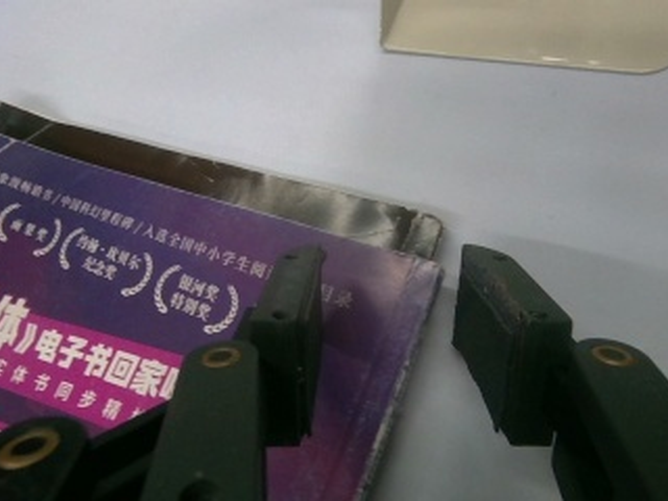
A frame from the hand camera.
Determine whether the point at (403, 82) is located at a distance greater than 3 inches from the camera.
Yes.
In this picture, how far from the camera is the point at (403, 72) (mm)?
147 millimeters.
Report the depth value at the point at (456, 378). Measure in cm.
11.0 centimeters.
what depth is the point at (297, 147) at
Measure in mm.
150 millimeters.
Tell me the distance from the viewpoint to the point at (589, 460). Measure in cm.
5.8 centimeters.
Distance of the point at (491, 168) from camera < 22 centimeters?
Yes.
